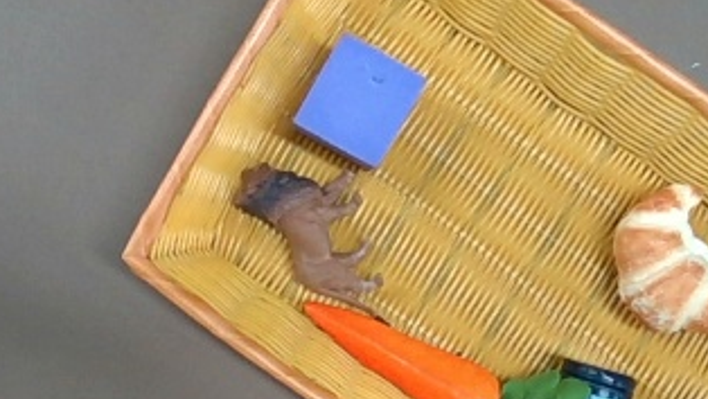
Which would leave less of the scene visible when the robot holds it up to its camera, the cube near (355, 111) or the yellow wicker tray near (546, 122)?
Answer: the yellow wicker tray
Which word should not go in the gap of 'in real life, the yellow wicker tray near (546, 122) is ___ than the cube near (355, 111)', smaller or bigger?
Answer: smaller
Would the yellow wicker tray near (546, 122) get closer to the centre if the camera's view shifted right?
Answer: yes
